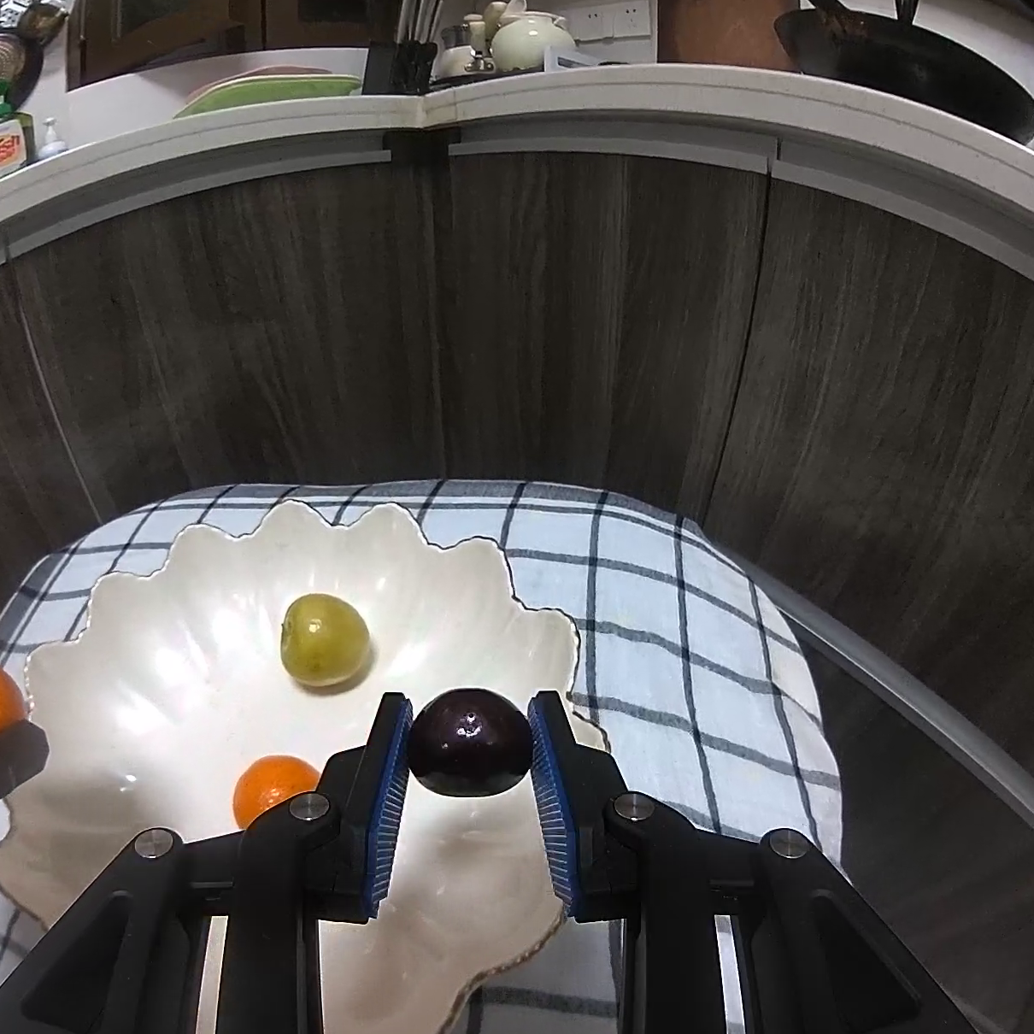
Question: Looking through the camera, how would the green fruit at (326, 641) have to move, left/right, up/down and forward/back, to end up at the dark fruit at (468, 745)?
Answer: 7.0cm to the right, 0.1cm down, 14.3cm back

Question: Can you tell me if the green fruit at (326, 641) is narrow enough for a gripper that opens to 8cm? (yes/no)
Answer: Yes

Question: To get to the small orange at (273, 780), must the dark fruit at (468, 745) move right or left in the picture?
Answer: Left

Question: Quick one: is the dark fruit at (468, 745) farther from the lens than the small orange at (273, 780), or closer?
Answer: Closer

